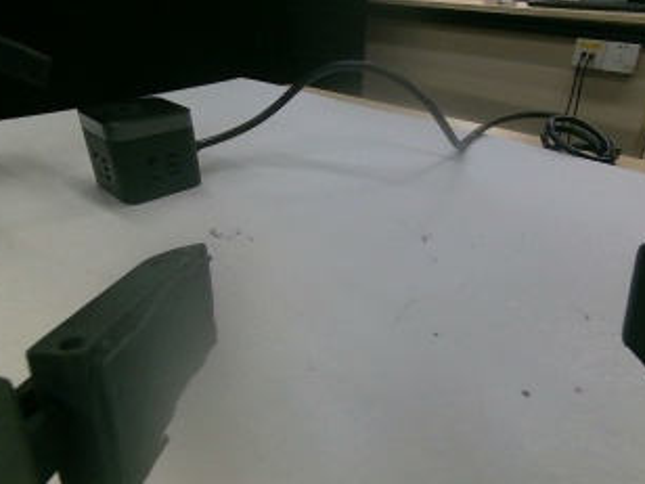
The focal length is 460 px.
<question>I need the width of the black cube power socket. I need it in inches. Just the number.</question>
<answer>2.8</answer>
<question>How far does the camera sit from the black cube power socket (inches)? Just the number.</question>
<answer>11.8</answer>
